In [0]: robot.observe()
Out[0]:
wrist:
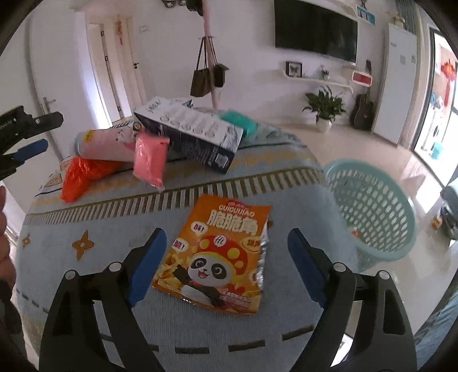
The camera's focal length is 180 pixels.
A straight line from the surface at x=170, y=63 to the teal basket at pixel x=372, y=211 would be 71.4 inches long.
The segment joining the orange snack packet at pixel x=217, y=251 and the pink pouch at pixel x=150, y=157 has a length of 4.8 inches.
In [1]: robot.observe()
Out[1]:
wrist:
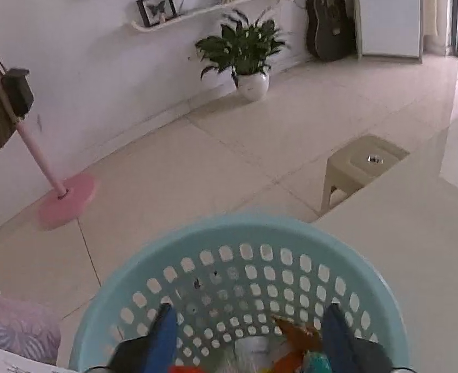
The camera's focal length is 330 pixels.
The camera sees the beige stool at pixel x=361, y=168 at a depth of 34.6 inches.
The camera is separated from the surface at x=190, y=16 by 62.3 inches.
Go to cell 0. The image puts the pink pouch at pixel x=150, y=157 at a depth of 7.0 inches.
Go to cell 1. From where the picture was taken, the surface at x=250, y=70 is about 68.8 inches away.
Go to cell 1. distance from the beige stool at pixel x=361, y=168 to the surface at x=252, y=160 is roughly 25.2 inches
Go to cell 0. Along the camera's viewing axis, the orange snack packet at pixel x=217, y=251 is 5.5 inches out.
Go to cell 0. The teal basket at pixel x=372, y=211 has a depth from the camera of 14.4 inches.
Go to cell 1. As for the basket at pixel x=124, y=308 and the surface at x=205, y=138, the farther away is the surface at x=205, y=138.
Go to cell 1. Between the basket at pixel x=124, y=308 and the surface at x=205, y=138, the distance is 56.8 inches.
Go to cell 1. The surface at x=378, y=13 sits 74.0 inches from the camera.
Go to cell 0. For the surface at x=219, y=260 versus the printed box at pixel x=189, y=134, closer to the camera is the surface at x=219, y=260.
